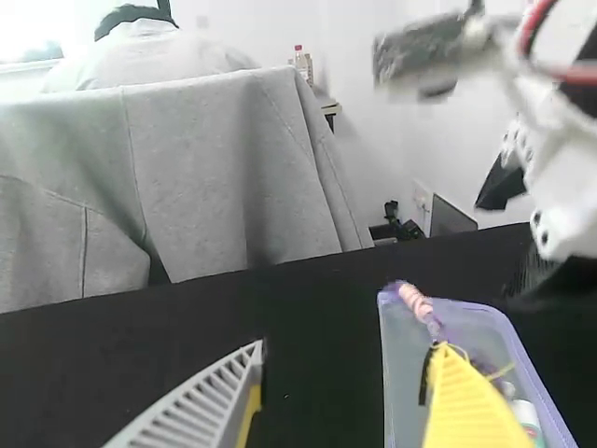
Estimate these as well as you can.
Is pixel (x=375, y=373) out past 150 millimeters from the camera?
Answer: Yes
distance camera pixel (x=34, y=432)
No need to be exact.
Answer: Roughly 351 millimeters
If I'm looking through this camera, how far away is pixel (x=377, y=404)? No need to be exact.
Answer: Roughly 334 millimeters
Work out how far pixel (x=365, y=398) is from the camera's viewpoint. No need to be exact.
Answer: Roughly 339 millimeters
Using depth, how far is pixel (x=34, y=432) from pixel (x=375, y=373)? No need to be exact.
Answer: Roughly 288 millimeters
